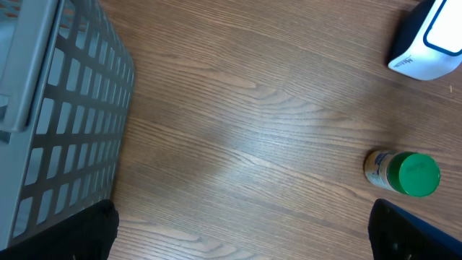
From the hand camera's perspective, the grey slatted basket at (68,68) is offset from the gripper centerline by 1.5 inches up.
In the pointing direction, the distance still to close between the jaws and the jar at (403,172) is 8.3 inches.
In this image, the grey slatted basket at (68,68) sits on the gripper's left.
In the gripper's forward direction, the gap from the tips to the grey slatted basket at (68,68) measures 4.1 inches.
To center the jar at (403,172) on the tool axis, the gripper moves 9.9 inches right and 5.3 inches down.
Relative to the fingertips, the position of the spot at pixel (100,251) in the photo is lower.
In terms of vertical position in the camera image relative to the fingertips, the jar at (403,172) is further up.
